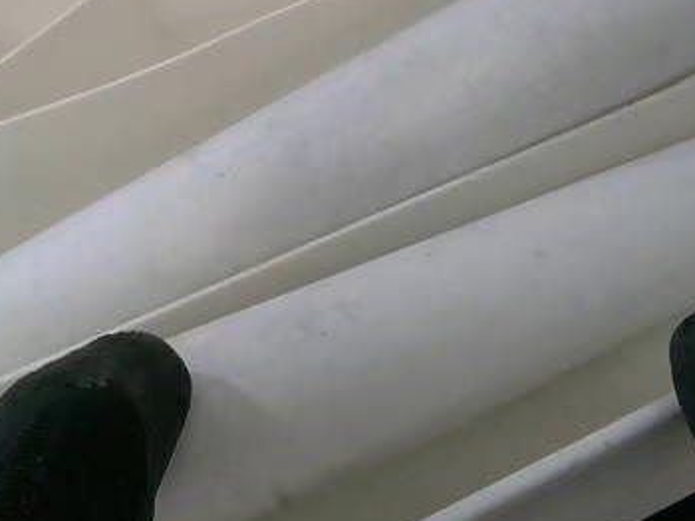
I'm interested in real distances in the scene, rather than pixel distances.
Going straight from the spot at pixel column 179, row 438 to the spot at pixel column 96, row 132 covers 3 inches.
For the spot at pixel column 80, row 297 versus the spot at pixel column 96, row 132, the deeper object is the spot at pixel column 96, row 132.
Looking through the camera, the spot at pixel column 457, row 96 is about 5 inches away.
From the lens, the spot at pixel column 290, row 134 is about 5 inches away.
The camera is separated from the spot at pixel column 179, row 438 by 4 inches.
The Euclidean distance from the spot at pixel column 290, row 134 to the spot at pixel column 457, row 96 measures 1 inch.
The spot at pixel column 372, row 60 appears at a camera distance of 5 inches.
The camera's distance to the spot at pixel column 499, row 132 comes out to 5 inches.
